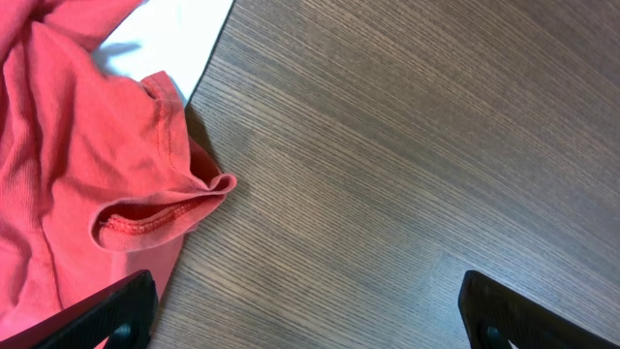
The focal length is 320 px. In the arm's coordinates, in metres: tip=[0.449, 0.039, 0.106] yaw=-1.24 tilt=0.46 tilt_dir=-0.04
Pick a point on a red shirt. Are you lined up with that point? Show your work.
Red shirt: pixel (78, 166)
Going straight down, the gripper lands at: (277, 220)
Offset right in the picture ~ -0.111 m
Offset up in the picture ~ 0.035 m
Picture right, in the arm's axes = (cos(yaw), sin(yaw)) = (cos(-1.24), sin(-1.24)) = (0.325, -0.946)
Picture up, in the arm's axes = (-sin(yaw), cos(yaw)) = (0.946, 0.325)
Move = offset right * picture right + offset up * picture up = -0.111 * (0.325, -0.946) + 0.035 * (0.946, 0.325) = (-0.003, 0.116) m
Goal = tip + move = (0.449, 0.039) + (-0.003, 0.116) = (0.446, 0.155) m
Length of the move = sqrt((-0.003)**2 + 0.116**2) = 0.116 m
Lined up (within 0.02 m)? 0.116 >= 0.02, so no
